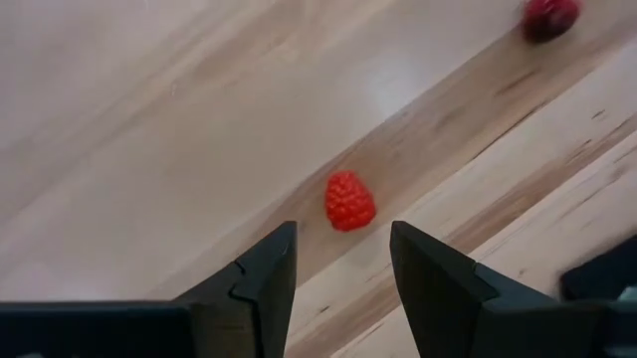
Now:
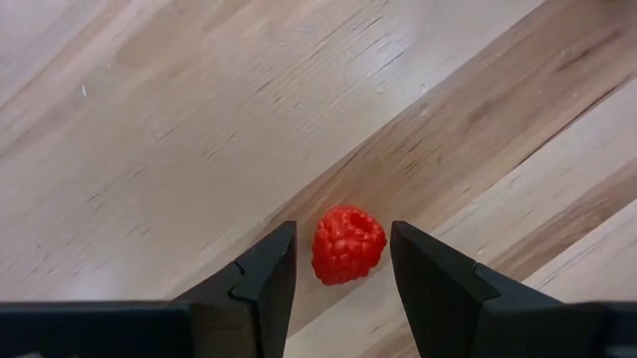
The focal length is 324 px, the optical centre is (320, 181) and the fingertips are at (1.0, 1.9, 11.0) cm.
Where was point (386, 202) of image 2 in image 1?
[378, 181]
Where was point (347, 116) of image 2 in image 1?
[352, 118]
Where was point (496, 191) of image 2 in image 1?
[457, 177]
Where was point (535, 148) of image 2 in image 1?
[485, 147]
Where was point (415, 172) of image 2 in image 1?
[400, 160]
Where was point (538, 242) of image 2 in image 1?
[489, 216]
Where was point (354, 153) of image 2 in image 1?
[356, 145]
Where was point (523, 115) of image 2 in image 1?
[475, 124]
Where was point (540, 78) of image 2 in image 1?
[486, 98]
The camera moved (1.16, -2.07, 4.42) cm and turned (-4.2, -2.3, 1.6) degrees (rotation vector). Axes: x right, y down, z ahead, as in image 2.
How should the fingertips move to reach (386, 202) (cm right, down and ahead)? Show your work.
Same point in image 1: (378, 181)
Lens distortion: small
With the camera's turn undone = (378, 181) rotated by (4.2, 2.3, -1.6) degrees = (391, 155)
Disparity in y = 155 - 202 = -47 px
Pixels from centre = 155 - 181 = -26 px
Depth = (focal length · move down - pixels from centre · move ahead) / disparity = (324 · (-2.07) - (-26) · 4.42) / (-47) = (-670.68 - (-114.92)) / (-47) = -555.76 / (-47) = 11.8 cm
Right of the camera = (x - centre x) · depth / focal length = (386 - 320) · 11.8 / 324 = 2.4 cm
Down from the camera = (y - centre y) · depth / focal length = (202 - 181) · 11.8 / 324 = 0.8 cm
Offset = (right, down, depth) - fingertips = (2.4, 0.8, 11.8) - (1.0, 1.9, 11.0) = (1.4, -1.1, 0.8) cm
Would closing now pinch that exact spot? maybe
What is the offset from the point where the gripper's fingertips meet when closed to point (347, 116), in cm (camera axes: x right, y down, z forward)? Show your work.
Same point in image 1: (352, 118)
Lens distortion: small, but there's too little parallax to triangulate reliably
Depth ≈ 11.3 cm
Right of the camera = (x - centre x) · depth / focal length = (347 - 320) · 11.3 / 324 = 0.9 cm
Down from the camera = (y - centre y) · depth / focal length = (116 - 181) · 11.3 / 324 = -2.3 cm
Offset = (right, down, depth) - fingertips = (0.9, -2.3, 11.3) - (1.0, 1.9, 11.0) = (-0.1, -4.2, 0.3) cm
Would closing now pinch that exact spot? no
